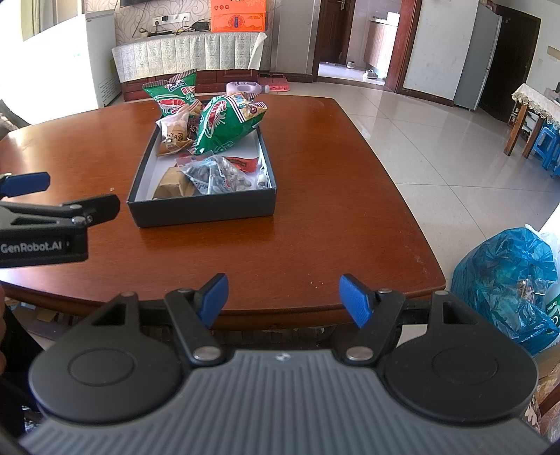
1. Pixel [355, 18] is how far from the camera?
2786 millimeters
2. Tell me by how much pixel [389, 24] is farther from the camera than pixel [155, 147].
2045 millimeters
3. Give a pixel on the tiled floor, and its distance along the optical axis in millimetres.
[437, 147], 1578 millimeters
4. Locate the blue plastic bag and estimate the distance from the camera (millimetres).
[503, 277], 551 millimeters
